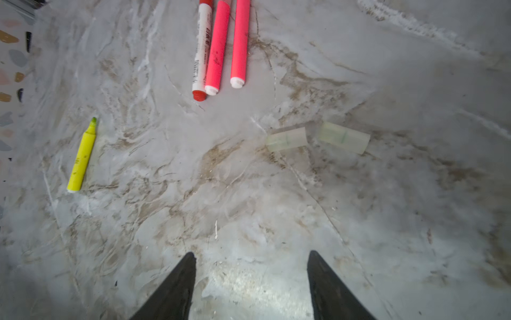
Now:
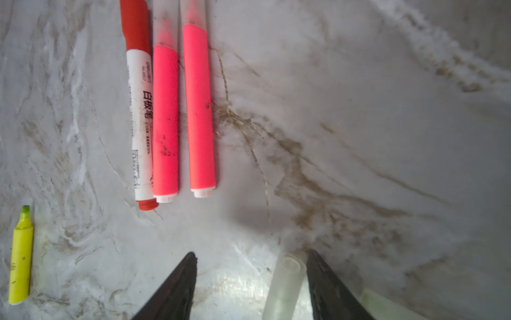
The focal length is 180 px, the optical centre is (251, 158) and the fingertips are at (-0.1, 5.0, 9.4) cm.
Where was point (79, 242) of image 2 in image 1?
[135, 139]
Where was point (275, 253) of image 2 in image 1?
[276, 117]
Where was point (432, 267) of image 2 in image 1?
[358, 108]
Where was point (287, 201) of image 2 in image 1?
[286, 86]
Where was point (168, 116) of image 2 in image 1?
[220, 41]
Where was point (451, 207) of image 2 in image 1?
[368, 76]
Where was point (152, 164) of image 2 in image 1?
[206, 70]
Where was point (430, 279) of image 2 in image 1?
[357, 114]
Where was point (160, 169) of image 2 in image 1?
[212, 70]
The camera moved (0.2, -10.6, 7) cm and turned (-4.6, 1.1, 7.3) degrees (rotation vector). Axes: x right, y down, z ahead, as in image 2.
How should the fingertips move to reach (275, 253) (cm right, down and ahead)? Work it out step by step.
In image 1: (276, 117)
Lens distortion: small
With the camera's turn undone = (276, 117) rotated by (4.6, -1.1, -7.3) degrees = (267, 99)
Shift in y = 99 - 253 = -154 px
Pixels from centre = 99 - 158 = -59 px
Depth = (focal length * move down - pixels from centre * move ahead) / shift = (180 * (-10.6) - (-59) * 7) / (-154) = (-1908 - (-413)) / (-154) = -1495 / (-154) = 9.7 cm
Right of the camera ~ 1.3 cm
Down from the camera ~ 4.8 cm
Offset = (right, down, depth) - fingertips = (1.3, 4.8, 9.7) - (-0.1, 5.0, 9.4) = (1.4, -0.2, 0.3) cm
Between the fingers? yes
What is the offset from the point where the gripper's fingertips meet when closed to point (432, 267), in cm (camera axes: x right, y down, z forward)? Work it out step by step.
In image 1: (358, 108)
Lens distortion: small, but non-square pixels can throw off triangulation
Depth ~ 7.8 cm
Right of the camera ~ 7.8 cm
Down from the camera ~ 4.4 cm
Offset = (right, down, depth) - fingertips = (7.8, 4.4, 7.8) - (-0.1, 5.0, 9.4) = (7.9, -0.6, -1.6) cm
Between the fingers? no
